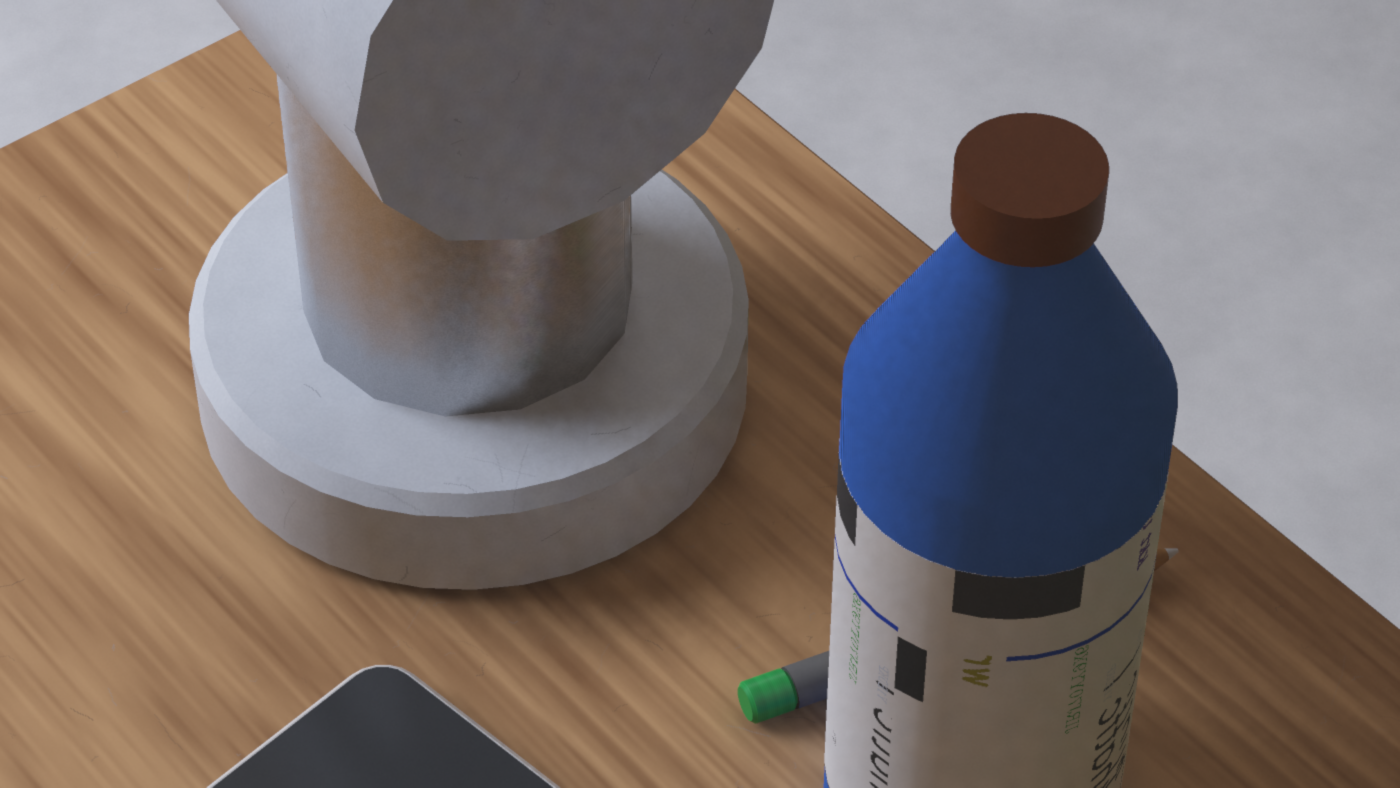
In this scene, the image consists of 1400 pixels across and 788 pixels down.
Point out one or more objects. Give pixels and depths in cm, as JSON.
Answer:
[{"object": "bottle", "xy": [999, 490], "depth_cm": 69.2}]

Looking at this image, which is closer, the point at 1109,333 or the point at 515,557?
the point at 1109,333

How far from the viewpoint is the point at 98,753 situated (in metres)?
0.829

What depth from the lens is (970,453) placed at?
69.1 centimetres

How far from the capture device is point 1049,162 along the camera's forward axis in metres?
0.672

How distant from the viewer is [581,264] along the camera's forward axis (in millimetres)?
836

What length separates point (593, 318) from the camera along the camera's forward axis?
85.5cm

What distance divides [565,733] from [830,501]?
0.325 ft

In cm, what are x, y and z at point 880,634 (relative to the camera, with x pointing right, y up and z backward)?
(3.8, -5.1, -73.8)

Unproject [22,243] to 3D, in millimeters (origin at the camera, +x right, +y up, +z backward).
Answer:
(-185, 41, -948)

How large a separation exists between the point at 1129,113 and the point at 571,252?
3.655 feet

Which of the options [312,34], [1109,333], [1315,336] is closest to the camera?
[1109,333]

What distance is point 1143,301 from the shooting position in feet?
5.927

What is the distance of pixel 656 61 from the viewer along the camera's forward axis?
77.7cm

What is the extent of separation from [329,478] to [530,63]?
0.456 feet

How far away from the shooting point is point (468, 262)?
0.820 m

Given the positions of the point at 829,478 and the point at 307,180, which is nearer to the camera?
the point at 307,180

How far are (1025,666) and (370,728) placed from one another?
0.576 ft
